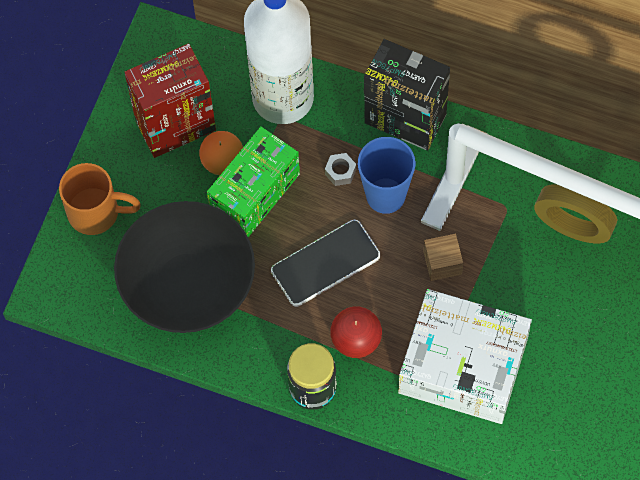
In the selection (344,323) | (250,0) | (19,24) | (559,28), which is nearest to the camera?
(344,323)

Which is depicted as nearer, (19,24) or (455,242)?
(455,242)

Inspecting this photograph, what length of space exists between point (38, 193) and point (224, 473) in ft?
2.118

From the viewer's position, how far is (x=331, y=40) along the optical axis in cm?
354.6

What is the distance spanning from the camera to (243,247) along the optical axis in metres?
3.049

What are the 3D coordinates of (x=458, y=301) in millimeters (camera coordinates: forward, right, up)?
(2974, 184, -82)

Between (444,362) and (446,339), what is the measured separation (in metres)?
0.032

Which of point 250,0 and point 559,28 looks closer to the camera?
point 559,28

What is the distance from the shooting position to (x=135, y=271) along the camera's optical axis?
3.062m

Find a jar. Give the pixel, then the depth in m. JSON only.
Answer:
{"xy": [312, 376], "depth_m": 2.917}

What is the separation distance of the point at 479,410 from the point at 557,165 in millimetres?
341

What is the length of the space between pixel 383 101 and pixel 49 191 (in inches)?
48.91

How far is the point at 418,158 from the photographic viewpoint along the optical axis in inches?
123.68

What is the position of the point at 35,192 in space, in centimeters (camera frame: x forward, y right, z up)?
(415.2, -52.9, 8.8)

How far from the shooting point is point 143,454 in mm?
3963

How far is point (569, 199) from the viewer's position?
2.963m

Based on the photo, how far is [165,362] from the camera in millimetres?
3038

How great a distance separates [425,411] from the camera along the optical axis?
3.005 meters
